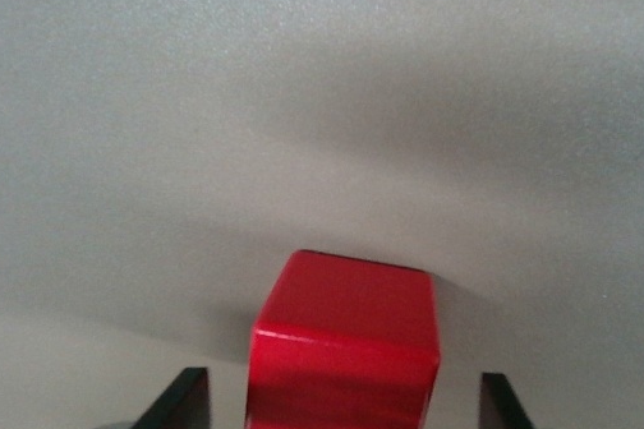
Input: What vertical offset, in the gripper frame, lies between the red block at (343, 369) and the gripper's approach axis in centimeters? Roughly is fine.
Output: Just 3 cm up.
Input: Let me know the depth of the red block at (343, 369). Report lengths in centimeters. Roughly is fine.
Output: It's roughly 13 cm from the lens.
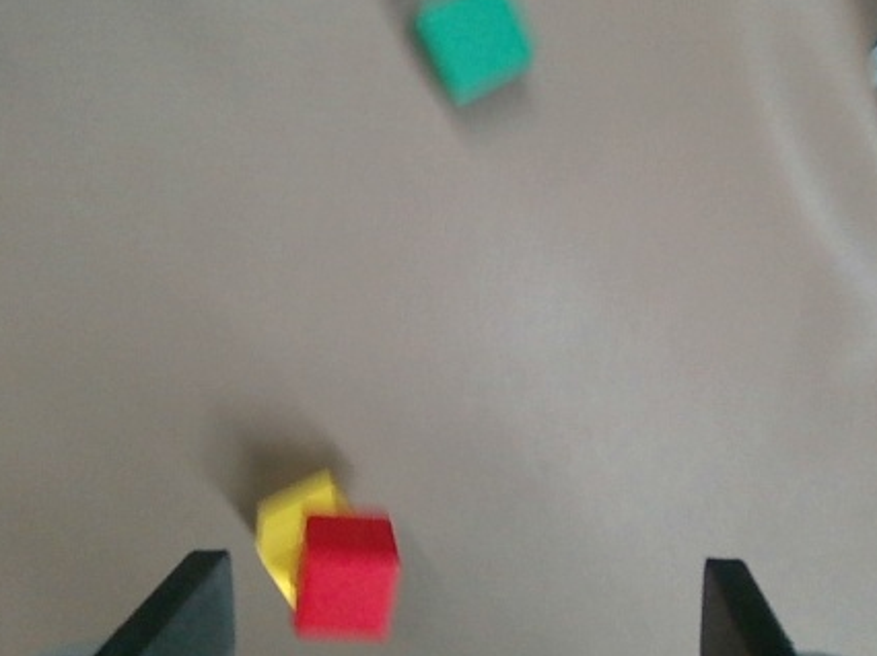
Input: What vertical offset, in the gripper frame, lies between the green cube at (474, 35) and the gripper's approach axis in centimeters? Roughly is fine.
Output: Just 18 cm up.
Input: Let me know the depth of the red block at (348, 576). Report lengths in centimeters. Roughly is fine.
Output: It's roughly 42 cm from the lens.
